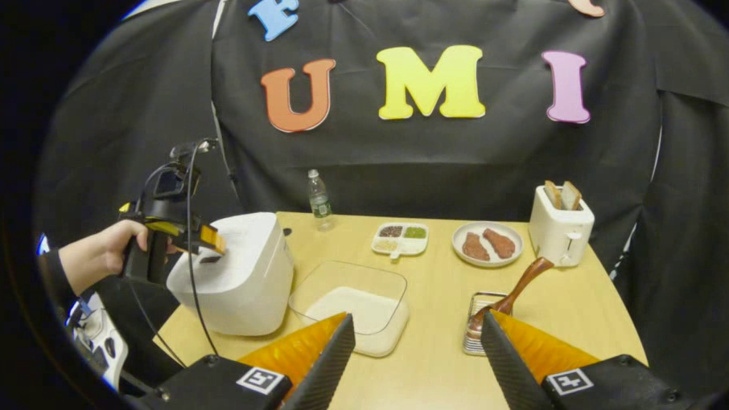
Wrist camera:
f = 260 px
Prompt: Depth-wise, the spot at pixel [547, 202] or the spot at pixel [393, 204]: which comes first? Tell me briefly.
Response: Should be the spot at pixel [547, 202].

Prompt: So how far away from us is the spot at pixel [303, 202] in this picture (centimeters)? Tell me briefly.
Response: Maybe 99.1 cm.

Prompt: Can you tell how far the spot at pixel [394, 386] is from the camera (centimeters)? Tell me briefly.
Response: Somewhere near 32.6 cm.

